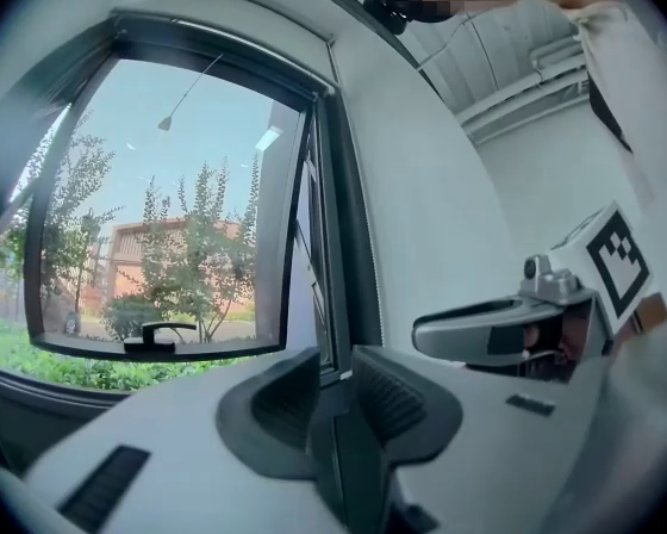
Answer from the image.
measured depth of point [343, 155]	384 mm
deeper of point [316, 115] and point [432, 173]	Point [316, 115]
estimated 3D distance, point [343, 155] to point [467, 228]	317 mm
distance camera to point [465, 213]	217 mm
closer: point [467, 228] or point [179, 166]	Point [467, 228]
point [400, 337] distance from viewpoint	288 mm
